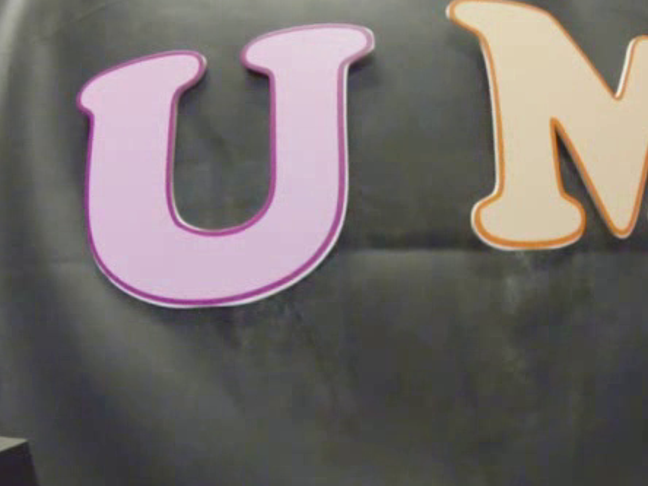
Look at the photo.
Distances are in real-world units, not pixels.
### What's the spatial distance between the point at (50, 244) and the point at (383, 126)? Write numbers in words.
thirty-five centimetres

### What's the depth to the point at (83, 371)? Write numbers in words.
forty-one centimetres

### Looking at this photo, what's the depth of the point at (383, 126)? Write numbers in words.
forty-three centimetres

